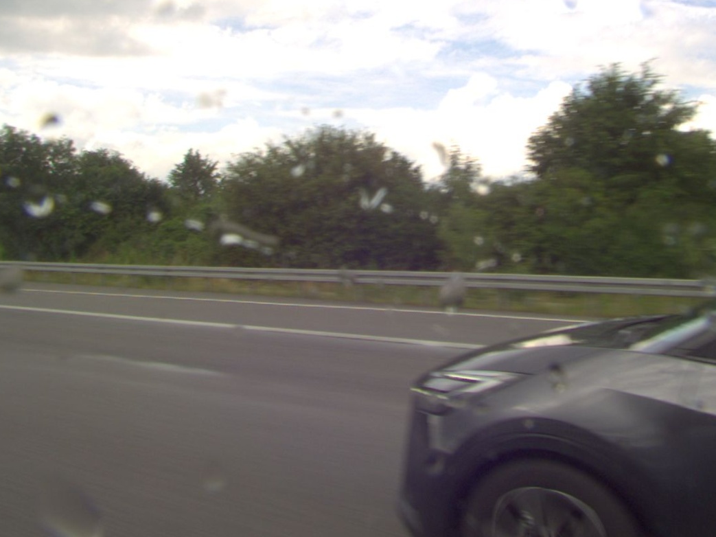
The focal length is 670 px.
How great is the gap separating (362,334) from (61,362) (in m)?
4.36

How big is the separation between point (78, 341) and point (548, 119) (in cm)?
2514

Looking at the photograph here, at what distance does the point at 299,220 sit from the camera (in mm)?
32279

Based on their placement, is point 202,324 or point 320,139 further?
point 320,139

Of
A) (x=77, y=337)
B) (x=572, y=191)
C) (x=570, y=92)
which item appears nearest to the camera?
(x=77, y=337)

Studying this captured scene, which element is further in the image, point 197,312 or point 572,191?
point 572,191

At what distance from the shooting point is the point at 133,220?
4515cm

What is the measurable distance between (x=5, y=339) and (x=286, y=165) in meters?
24.7

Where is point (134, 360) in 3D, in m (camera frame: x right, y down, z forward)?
(-2.81, 1.11, 8.62)

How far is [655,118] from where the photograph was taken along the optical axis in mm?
27466

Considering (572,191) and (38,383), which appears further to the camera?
(572,191)

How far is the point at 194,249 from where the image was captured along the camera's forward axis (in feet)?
126

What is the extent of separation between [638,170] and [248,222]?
1929 cm

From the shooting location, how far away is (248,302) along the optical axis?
654 inches

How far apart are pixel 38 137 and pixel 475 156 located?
32205mm

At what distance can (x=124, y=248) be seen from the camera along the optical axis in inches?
1598

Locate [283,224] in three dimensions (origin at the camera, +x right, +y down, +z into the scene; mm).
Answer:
(-3632, -2068, 32733)

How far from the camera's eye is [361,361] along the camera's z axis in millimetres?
8527

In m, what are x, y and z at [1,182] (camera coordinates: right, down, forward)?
(-22.33, -5.24, 42.67)

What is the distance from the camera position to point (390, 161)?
35.2 meters

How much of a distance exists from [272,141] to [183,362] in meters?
28.6

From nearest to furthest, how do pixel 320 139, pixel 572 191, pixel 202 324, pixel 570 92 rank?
pixel 202 324, pixel 572 191, pixel 570 92, pixel 320 139

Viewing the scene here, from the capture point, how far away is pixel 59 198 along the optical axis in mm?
45054
